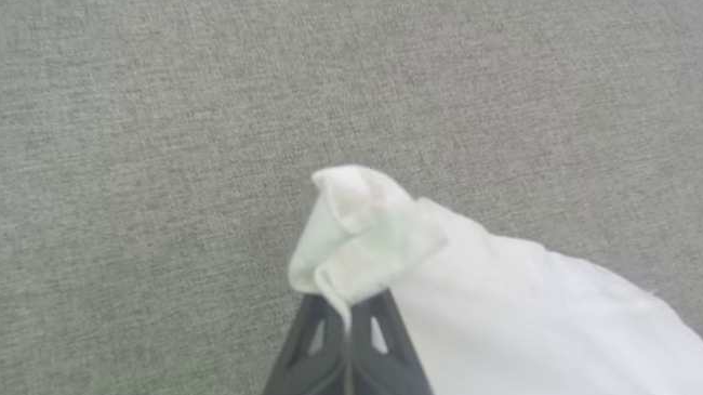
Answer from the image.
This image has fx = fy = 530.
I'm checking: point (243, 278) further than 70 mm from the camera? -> Yes
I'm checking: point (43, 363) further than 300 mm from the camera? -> No
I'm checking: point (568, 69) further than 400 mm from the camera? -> No
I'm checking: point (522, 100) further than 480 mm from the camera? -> No
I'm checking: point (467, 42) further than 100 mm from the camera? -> Yes
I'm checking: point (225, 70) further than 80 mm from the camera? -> Yes
